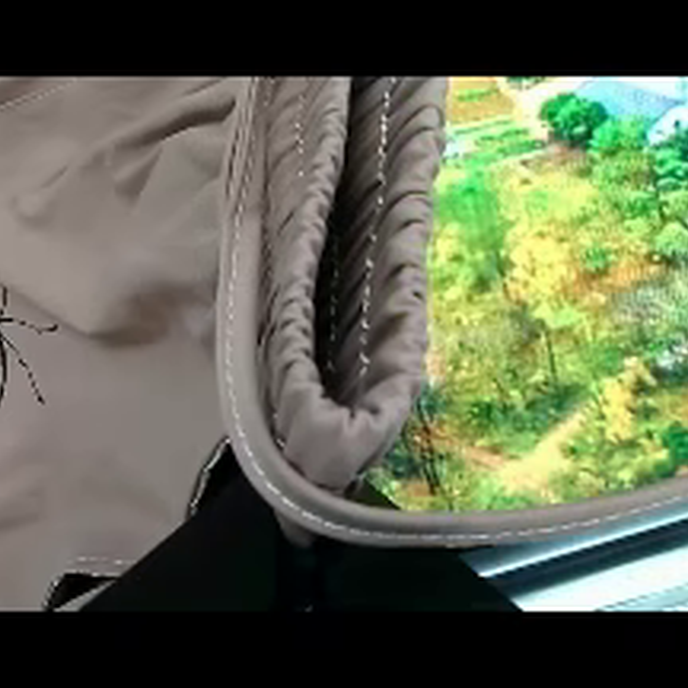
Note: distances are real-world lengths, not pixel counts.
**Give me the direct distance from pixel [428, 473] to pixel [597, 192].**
134 millimetres

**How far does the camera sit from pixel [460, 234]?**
312 millimetres

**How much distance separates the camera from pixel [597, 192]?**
306 millimetres

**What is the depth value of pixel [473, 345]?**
313 millimetres

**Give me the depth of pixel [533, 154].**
309 millimetres

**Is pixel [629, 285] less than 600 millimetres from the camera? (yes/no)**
Yes

